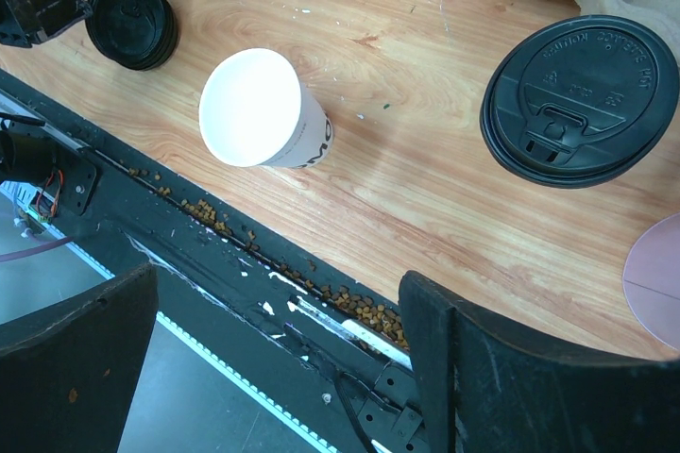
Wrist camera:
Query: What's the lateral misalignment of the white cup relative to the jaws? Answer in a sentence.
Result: Seen from the wrist camera, the white cup is offset from the fingertips by 0.6 in left.
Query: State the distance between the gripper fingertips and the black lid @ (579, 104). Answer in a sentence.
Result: The distance from the fingertips to the black lid @ (579, 104) is 7.3 in.
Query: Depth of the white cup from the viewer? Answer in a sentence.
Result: The z-distance from the camera to the white cup is 11.6 in.
